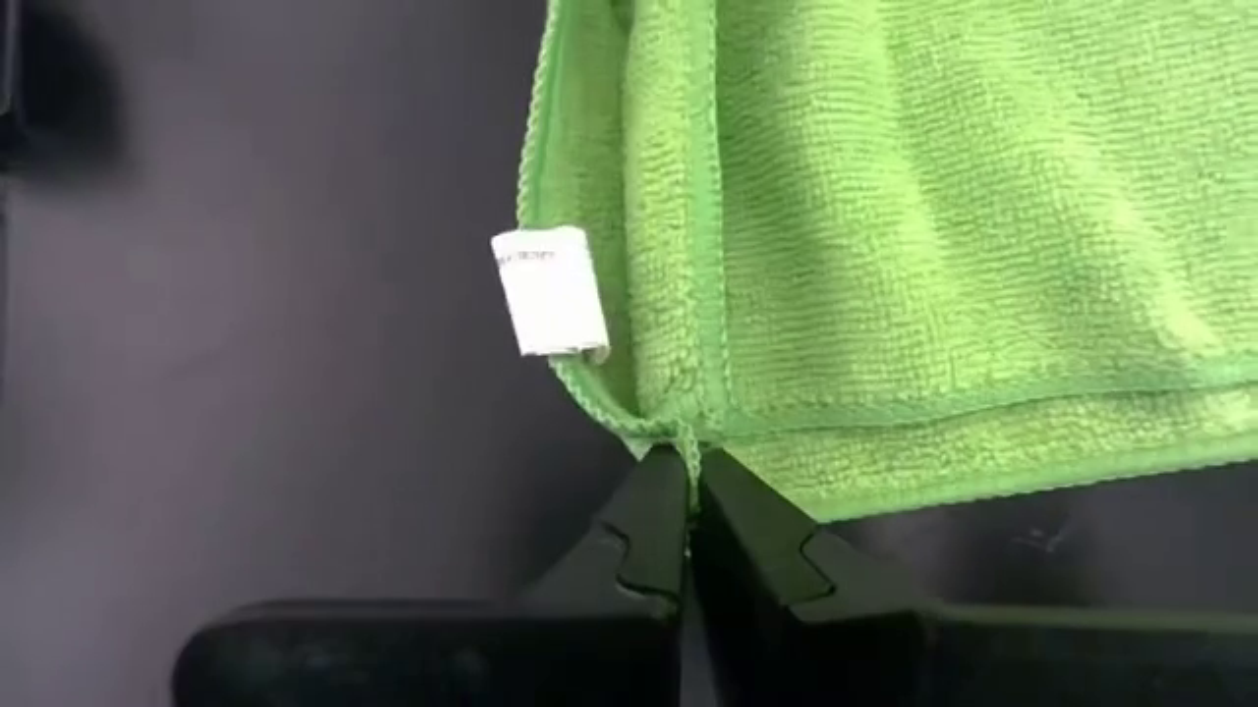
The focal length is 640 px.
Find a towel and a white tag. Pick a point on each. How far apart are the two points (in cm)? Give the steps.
Towel: pixel (911, 195), depth ≈ 12.0 cm
White tag: pixel (543, 256), depth ≈ 11.6 cm
Offset across the image ≈ 7.0 cm
Depth offset = 12.0 − 11.6 = 0.4 cm
Total distance = √(offset across the image² + depth offset²) = √(7.0² + 0.4²) = 7.0 cm
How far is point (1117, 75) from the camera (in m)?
0.119
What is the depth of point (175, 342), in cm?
16.5
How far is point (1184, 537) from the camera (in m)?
0.112
